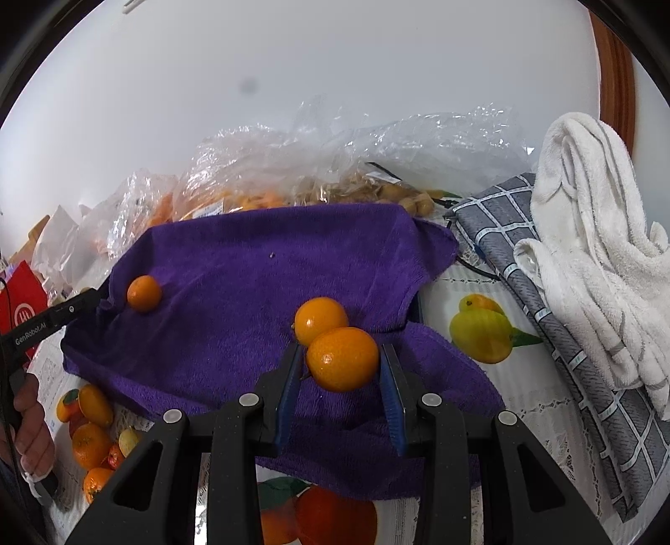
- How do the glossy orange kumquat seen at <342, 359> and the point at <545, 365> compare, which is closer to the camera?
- the glossy orange kumquat seen at <342, 359>
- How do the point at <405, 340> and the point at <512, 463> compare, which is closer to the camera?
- the point at <512, 463>
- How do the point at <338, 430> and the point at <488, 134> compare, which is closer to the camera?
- the point at <338, 430>
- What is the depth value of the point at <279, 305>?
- Close to 19.8 centimeters.
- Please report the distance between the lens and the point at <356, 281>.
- 20.9 centimeters, roughly.
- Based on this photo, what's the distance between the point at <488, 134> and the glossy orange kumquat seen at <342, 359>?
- 21.3 centimeters
